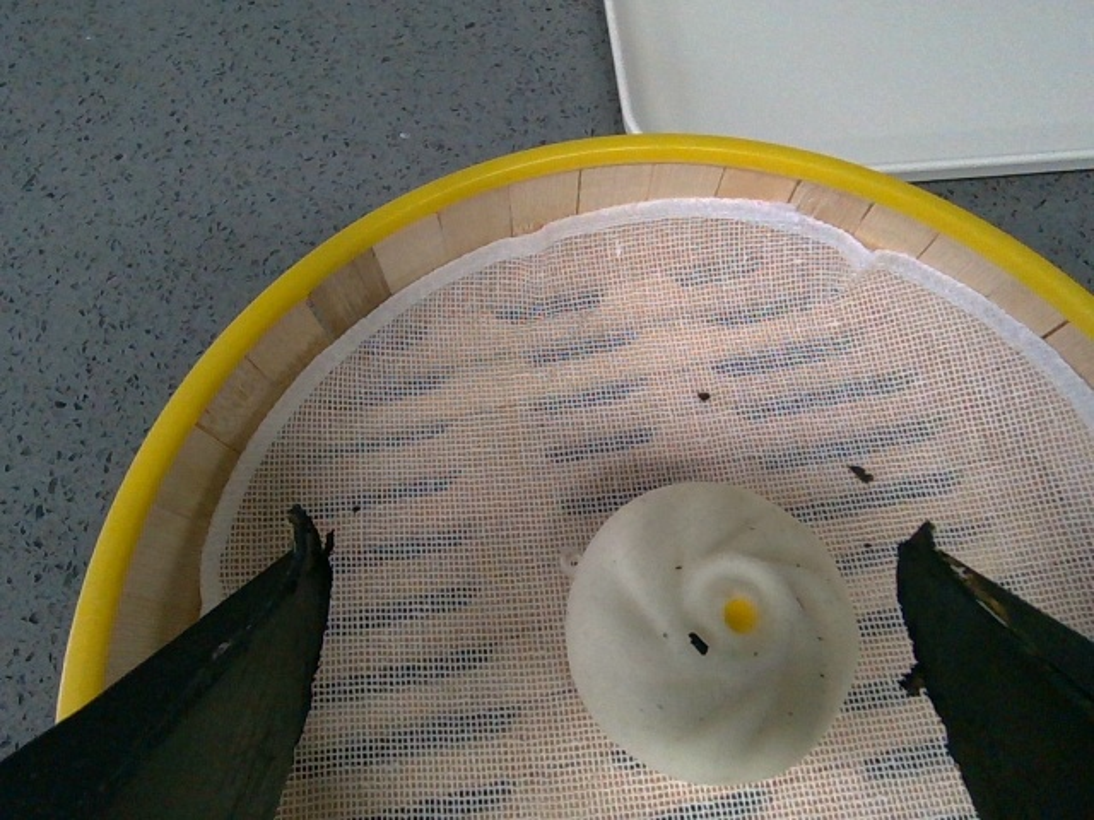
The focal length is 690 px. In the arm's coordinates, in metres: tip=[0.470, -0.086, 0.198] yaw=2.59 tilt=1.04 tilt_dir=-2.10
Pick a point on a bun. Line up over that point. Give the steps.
Bun: at (710, 634)
Going straight down, the gripper lands at: (597, 607)
Offset right in the image ≈ 0.019 m
Offset up in the image ≈ -0.006 m
Image right, in the arm's axes = (cos(yaw), sin(yaw)) = (cos(2.59), sin(2.59)) = (-0.852, 0.524)
Image up, in the arm's axes = (-sin(yaw), cos(yaw)) = (-0.524, -0.852)
Move = offset right · image right + offset up · image up = 0.019 · (-0.852, 0.524) + (-0.006) · (-0.524, -0.852) = (-0.013, 0.015) m
New position = tip + move = (0.470, -0.086) + (-0.013, 0.015) = (0.457, -0.071) m
Distance to move = √((-0.013)² + 0.015²) = 0.01985 m
Lined up before moving (within 0.02 m)? 0.01985 < 0.02, so yes
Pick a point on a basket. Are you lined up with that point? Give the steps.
Basket: at (855, 77)
Going straight down, the gripper lands at: (597, 607)
Offset right in the image ≈ 0.103 m
Offset up in the image ≈ 0.205 m
Image right, in the arm's axes = (cos(yaw), sin(yaw)) = (cos(2.59), sin(2.59)) = (-0.852, 0.524)
Image up, in the arm's axes = (-sin(yaw), cos(yaw)) = (-0.524, -0.852)
Move = offset right · image right + offset up · image up = 0.103 · (-0.852, 0.524) + 0.205 · (-0.524, -0.852) = (-0.195, -0.121) m
New position = tip + move = (0.470, -0.086) + (-0.195, -0.121) = (0.275, -0.207) m
Distance to move = √((-0.195)² + (-0.121)²) = 0.229 m
Lined up (within 0.02 m)? 0.229 ≥ 0.02, so no
